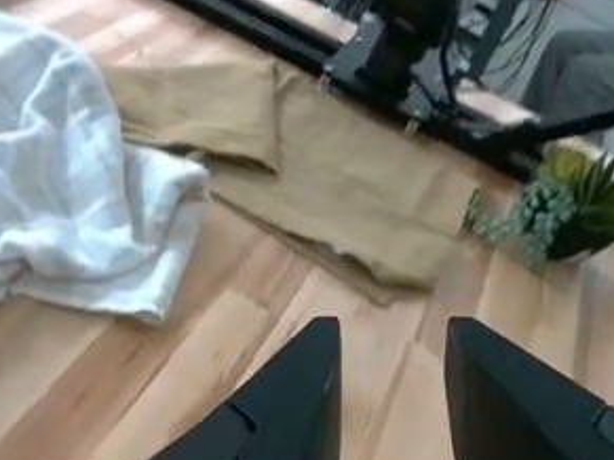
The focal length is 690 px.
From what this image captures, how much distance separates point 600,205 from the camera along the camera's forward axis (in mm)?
601

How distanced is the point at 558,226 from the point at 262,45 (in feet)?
1.300

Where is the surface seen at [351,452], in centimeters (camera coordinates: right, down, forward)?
(2.8, 14.0, 42.7)

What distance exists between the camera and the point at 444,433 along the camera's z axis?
46.1cm

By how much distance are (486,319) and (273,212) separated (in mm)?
199

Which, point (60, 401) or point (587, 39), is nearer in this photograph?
point (60, 401)

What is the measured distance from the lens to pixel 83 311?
444 mm

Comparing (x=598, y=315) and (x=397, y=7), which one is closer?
(x=598, y=315)

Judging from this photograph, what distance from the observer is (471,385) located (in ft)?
0.293

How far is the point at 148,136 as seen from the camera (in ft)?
1.933

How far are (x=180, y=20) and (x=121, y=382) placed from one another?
49.8cm

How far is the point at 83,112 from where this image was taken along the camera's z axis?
1.681 feet

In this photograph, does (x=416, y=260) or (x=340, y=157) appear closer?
(x=416, y=260)

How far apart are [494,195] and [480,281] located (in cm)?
15.0

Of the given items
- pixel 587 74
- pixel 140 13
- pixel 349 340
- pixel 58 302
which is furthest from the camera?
pixel 587 74

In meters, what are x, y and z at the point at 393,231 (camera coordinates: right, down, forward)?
(0.077, 0.001, 0.601)

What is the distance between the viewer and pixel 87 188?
19.12 inches

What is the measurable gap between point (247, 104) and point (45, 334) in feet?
1.056

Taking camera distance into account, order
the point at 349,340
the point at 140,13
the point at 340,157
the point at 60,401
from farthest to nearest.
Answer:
the point at 140,13
the point at 340,157
the point at 349,340
the point at 60,401

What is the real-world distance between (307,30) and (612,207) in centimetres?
41.9

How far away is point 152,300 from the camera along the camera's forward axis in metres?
0.451

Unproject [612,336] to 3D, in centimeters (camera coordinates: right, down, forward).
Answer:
(27.5, 9.6, 59.9)

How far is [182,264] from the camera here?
48.9 centimetres
